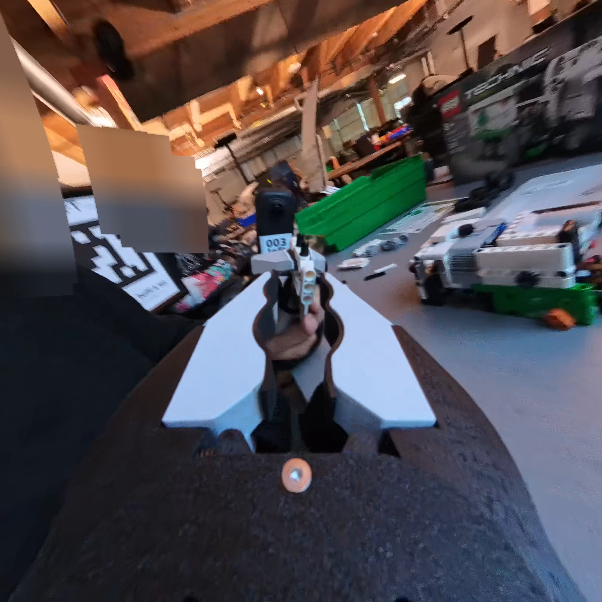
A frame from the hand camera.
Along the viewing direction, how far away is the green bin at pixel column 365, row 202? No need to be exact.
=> 57 cm or so.
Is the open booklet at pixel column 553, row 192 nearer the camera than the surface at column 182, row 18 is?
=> yes
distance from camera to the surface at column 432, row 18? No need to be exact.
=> It's about 487 cm away.
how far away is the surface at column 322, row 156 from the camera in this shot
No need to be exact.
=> Roughly 114 cm.
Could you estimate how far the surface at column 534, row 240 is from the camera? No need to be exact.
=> 19 cm from the camera.
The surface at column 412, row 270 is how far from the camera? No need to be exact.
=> Somewhere near 26 cm.
